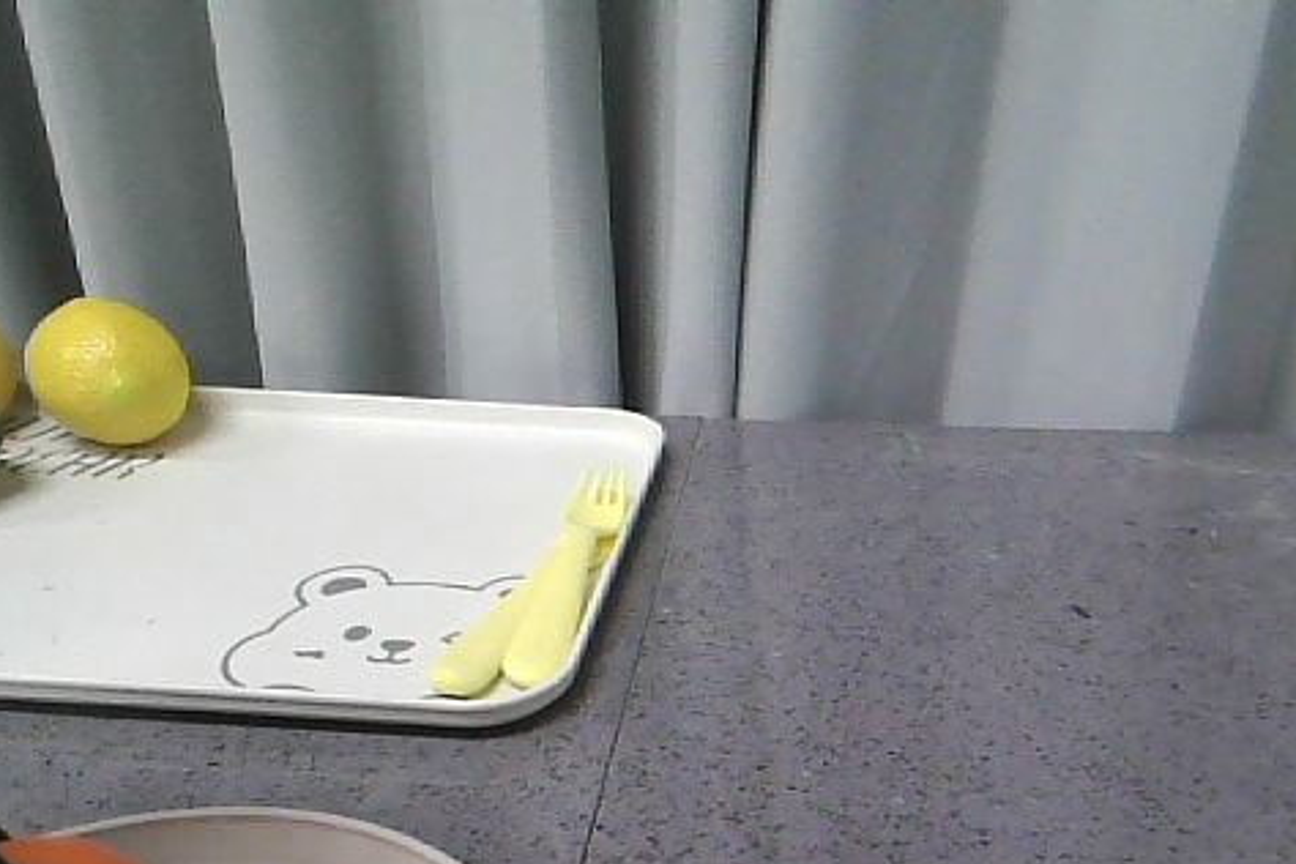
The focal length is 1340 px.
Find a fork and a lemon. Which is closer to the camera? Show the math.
Fork: pixel (545, 635), depth: about 48.2 cm
Lemon: pixel (108, 370), depth: about 60.2 cm
Comparison: 48.2 < 60.2
Answer: fork
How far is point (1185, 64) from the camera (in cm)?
61.0
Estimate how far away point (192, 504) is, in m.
0.59
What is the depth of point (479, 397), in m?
0.72
